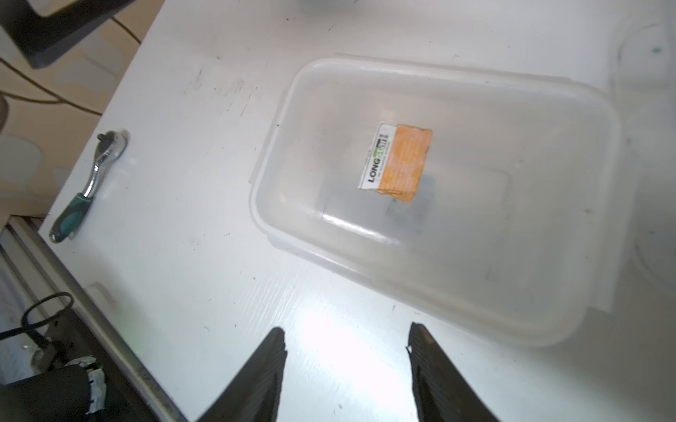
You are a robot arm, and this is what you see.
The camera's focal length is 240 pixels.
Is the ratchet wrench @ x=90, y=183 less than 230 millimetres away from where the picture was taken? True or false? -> false
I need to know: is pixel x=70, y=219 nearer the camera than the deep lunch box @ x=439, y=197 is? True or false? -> false
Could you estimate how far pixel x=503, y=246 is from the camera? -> 174 millimetres
